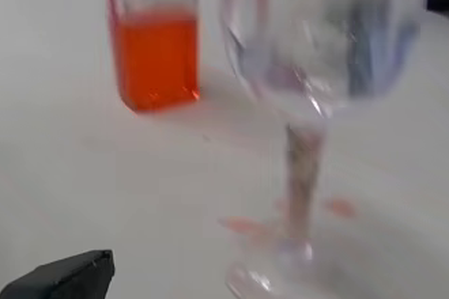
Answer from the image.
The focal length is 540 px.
Input: Compared with 4 cm, is the drink wider?
(A) No (B) Yes
Output: B
Input: For the drink to end up horizontally centred in the image, which way sideways does it need to move?
(A) right (B) left
Output: A
